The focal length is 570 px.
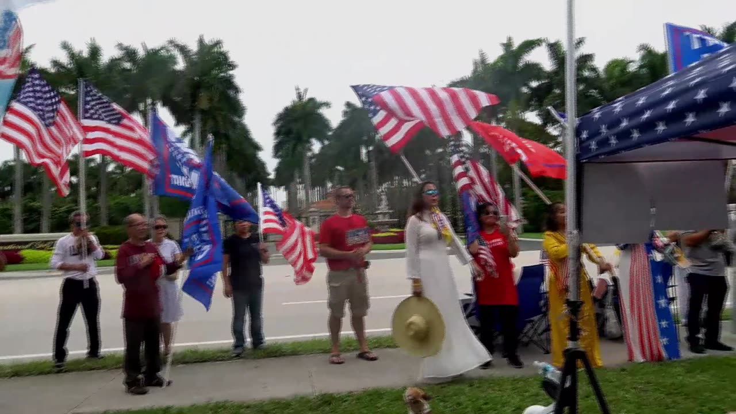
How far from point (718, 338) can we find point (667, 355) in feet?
3.12

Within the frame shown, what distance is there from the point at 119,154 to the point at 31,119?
1000 millimetres

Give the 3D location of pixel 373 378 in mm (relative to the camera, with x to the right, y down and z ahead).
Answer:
(54, 1686, 5578)

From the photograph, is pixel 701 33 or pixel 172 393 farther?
pixel 701 33

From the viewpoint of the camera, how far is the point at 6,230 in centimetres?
5216

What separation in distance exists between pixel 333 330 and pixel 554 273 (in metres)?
2.39

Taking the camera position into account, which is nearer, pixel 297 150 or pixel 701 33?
pixel 701 33

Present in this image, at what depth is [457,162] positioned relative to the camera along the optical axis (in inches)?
254

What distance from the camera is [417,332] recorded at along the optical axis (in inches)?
196

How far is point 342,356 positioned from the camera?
6.31 m

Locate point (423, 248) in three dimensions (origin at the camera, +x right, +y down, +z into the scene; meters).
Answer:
(0.53, 0.39, 5.42)

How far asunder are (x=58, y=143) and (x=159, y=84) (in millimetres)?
34222

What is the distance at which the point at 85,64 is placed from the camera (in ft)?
125

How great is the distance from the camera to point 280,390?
531cm

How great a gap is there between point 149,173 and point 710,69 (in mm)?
5604

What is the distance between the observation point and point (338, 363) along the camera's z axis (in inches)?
240

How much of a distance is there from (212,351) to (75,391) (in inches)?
64.1

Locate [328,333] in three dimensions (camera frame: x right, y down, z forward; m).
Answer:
(-0.59, 1.90, 8.52)

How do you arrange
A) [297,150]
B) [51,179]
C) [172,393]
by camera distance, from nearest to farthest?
1. [172,393]
2. [51,179]
3. [297,150]

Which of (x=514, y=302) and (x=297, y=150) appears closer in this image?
(x=514, y=302)

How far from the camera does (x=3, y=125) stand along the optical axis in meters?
6.14

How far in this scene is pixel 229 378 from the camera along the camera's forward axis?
5.75 meters

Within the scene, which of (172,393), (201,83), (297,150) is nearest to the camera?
(172,393)
